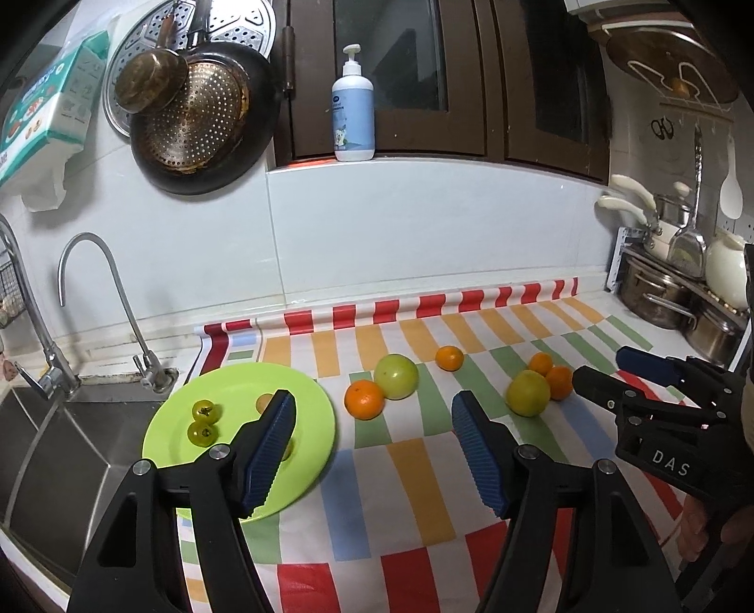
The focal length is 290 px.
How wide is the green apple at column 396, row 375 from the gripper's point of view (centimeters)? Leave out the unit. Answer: 4.4
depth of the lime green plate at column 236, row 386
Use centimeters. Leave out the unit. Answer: 32.6
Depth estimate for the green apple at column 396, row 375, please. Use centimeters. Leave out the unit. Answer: 30.1
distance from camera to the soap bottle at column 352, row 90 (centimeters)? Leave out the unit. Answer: 30.4
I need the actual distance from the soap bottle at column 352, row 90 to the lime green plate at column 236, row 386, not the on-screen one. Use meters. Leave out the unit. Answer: 0.422
